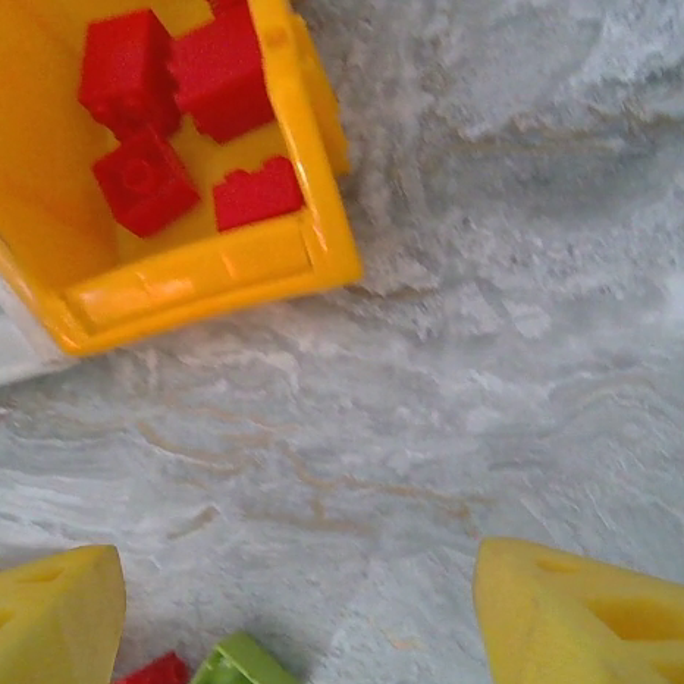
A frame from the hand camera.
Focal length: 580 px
Would reaching the orange bin near (103, 286) require the gripper fingertips to move farther than 10 centimeters in a straight line?
Answer: yes
Is the lime-green brick near (239, 674) to the left or right of the orange bin near (103, 286) in the image?
Answer: right
To get to the lime-green brick near (239, 674), does the orange bin near (103, 286) need to travel up or down in the frame?
Answer: down
